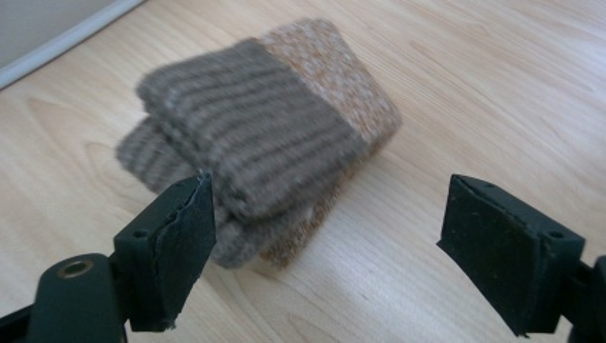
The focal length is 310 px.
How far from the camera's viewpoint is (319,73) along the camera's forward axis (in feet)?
0.52

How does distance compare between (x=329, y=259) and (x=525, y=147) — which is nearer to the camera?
(x=329, y=259)

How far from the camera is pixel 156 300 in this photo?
0.07m

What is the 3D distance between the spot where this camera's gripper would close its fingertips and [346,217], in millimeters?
84

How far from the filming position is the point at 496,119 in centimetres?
23.1

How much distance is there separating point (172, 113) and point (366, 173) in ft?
0.42

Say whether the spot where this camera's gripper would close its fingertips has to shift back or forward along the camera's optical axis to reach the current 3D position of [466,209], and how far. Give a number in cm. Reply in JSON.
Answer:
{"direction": "back", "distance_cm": 2.9}

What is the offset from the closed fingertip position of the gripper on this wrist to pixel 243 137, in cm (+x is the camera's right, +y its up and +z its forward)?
(-3.1, 2.1, 0.7)

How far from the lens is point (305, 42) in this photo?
16.5 centimetres

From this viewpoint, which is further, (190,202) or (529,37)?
(529,37)

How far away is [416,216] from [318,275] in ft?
0.24

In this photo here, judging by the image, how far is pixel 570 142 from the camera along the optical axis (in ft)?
0.75

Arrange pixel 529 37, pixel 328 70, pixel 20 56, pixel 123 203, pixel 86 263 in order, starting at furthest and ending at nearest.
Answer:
pixel 529 37, pixel 20 56, pixel 123 203, pixel 328 70, pixel 86 263

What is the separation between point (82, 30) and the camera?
0.23m

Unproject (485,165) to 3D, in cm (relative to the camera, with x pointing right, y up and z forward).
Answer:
(12.7, 0.5, 21.4)

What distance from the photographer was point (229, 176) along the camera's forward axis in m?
0.11

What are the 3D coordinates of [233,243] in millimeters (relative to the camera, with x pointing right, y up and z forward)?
(-26, -27, 118)

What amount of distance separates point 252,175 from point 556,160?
22.9cm

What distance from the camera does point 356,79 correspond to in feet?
0.54

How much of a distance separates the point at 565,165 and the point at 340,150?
0.19m

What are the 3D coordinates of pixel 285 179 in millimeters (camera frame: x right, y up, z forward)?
(-6, -3, 115)

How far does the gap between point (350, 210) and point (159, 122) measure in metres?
0.12

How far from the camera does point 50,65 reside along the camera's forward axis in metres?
0.22

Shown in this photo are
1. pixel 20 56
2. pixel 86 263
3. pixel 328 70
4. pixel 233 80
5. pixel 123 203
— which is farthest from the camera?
pixel 20 56

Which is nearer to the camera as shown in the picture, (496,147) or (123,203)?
(123,203)

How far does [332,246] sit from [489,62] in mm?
204

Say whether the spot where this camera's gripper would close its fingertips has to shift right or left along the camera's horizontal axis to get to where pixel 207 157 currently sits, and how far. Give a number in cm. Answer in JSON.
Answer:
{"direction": "left", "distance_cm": 4.4}
